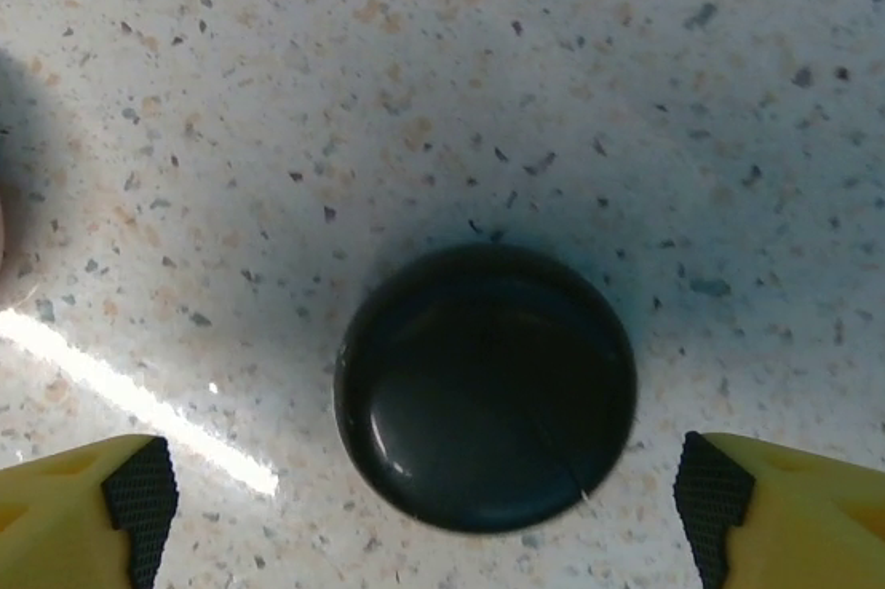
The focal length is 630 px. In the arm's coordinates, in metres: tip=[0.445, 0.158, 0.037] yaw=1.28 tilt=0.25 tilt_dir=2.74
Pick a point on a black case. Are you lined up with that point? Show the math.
Black case: pixel (484, 385)
Spot straight below the gripper: (422, 442)
Error right in the picture ≈ 0.010 m
Error up in the picture ≈ 0.009 m
Picture right, in the arm's axes = (cos(yaw), sin(yaw)) = (cos(1.28), sin(1.28)) = (0.287, 0.958)
Picture up, in the arm's axes = (-sin(yaw), cos(yaw)) = (-0.958, 0.287)
Move = error right * picture right + error up * picture up = 0.010 * (0.287, 0.958) + 0.009 * (-0.958, 0.287) = (-0.006, 0.012) m
Goal = tip + move = (0.445, 0.158) + (-0.006, 0.012) = (0.439, 0.170) m
Distance to move = sqrt((-0.006)^2 + 0.012^2) = 0.013 m
Lined up (within 0.02 m)? 0.013 < 0.02, so yes
